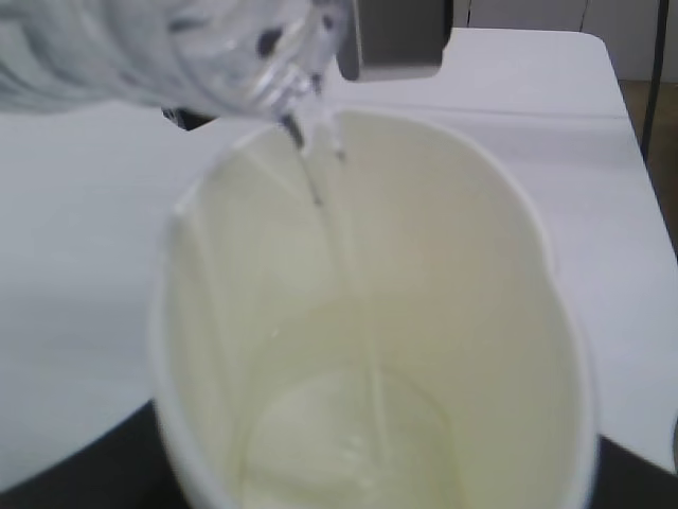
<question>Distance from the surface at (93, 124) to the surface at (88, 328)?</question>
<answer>219 mm</answer>
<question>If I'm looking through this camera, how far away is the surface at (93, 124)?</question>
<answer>406 mm</answer>
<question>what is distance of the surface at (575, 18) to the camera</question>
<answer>1641 mm</answer>
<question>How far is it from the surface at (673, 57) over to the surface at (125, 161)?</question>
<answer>1793 mm</answer>
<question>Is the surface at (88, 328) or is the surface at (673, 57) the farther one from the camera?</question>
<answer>the surface at (673, 57)</answer>
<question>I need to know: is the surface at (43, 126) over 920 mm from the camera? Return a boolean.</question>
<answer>false</answer>
